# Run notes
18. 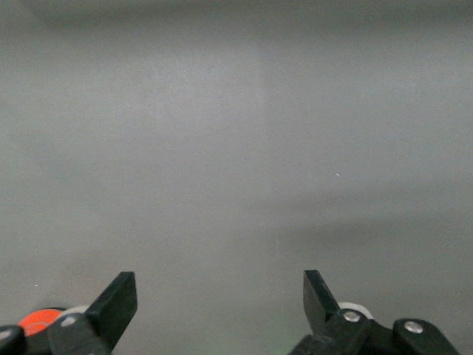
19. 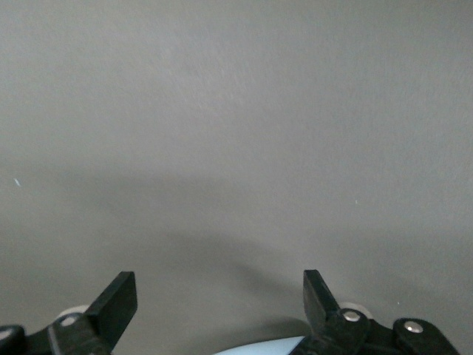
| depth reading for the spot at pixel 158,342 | 27.6 centimetres |
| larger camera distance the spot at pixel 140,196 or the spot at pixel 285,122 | the spot at pixel 140,196 |
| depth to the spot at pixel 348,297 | 22.6 centimetres |
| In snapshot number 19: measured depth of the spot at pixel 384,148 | 21.1 centimetres |
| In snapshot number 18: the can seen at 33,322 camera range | 62.4 centimetres |
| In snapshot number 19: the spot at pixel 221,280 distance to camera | 25.3 centimetres |
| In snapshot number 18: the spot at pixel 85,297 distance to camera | 66.0 centimetres |
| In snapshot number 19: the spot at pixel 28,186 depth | 30.0 centimetres |
